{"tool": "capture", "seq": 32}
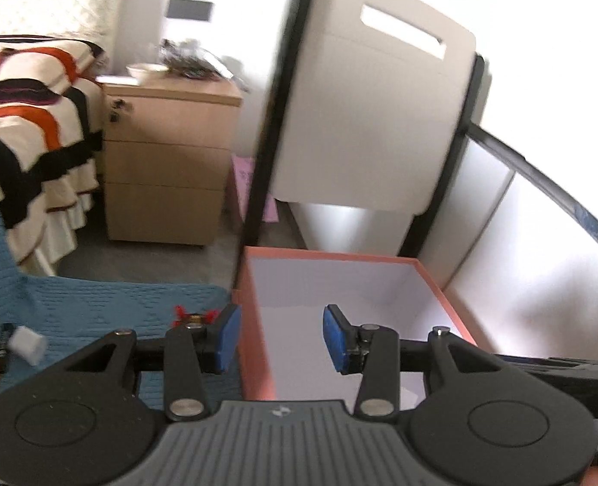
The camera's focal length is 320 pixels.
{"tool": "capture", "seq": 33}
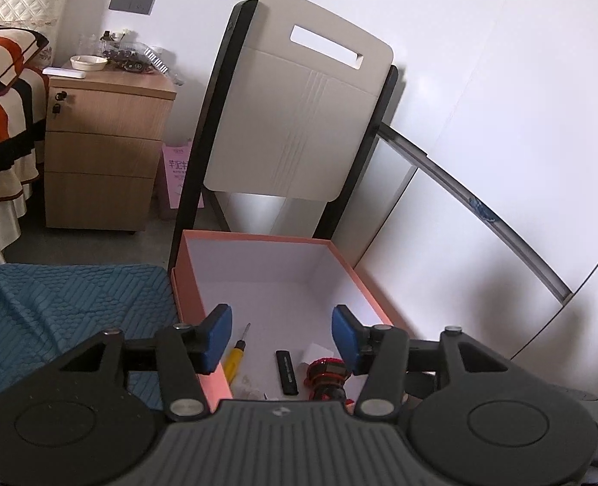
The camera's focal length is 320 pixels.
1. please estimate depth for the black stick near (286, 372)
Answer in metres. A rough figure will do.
around 0.49 metres
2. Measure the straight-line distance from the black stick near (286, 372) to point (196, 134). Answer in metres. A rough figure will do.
around 0.40 metres
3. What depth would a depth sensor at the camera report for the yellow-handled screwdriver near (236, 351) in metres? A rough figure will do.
around 0.48 metres
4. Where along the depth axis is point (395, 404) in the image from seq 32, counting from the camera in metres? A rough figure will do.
around 0.06 metres
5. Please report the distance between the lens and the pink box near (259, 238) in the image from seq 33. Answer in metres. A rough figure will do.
around 0.60 metres
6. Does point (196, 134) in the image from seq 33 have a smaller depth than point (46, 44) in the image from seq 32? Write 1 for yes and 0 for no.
1
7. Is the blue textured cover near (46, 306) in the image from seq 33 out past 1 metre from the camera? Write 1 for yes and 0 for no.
0
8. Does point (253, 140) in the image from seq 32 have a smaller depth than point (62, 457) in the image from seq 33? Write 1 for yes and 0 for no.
0
